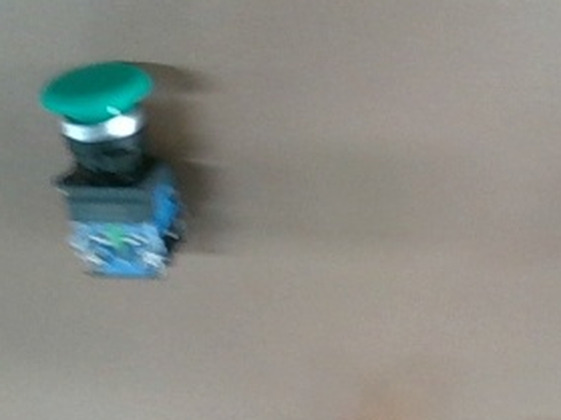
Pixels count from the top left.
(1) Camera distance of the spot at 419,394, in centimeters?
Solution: About 34.1 centimeters.
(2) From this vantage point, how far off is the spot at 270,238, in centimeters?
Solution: About 32.1 centimeters.
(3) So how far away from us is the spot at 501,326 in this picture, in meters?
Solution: About 0.316 meters.
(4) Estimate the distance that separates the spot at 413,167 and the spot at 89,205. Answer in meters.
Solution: About 0.123 meters.
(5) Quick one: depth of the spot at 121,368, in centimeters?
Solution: About 36.9 centimeters.
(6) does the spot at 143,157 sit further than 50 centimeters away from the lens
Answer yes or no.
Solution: No.
